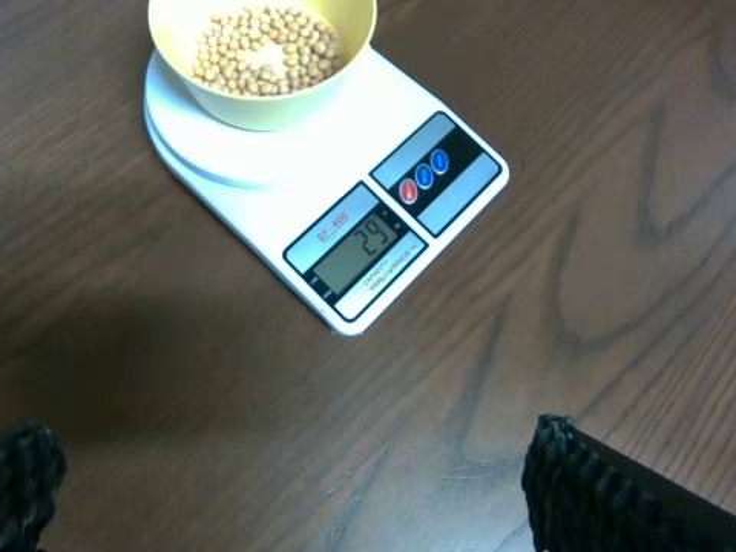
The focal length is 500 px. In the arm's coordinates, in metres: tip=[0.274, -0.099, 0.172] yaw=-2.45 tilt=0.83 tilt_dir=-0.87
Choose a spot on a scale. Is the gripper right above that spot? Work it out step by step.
Scale: at (331, 175)
Where the gripper would land: (295, 465)
Error right in the picture ≈ 0.019 m
Error up in the picture ≈ 0.159 m
Picture right, in the arm's axes = (cos(yaw), sin(yaw)) = (cos(-2.45), sin(-2.45)) = (-0.770, -0.638)
Picture up, in the arm's axes = (-sin(yaw), cos(yaw)) = (0.638, -0.770)
Move = error right * picture right + error up * picture up = 0.019 * (-0.770, -0.638) + 0.159 * (0.638, -0.770) = (0.087, -0.135) m
Target = tip + move = (0.274, -0.099) + (0.087, -0.135) = (0.361, -0.234) m
Length of the move = sqrt(0.087^2 + (-0.135)^2) = 0.161 m
Lined up (within 0.02 m)? 0.161 >= 0.02, so no
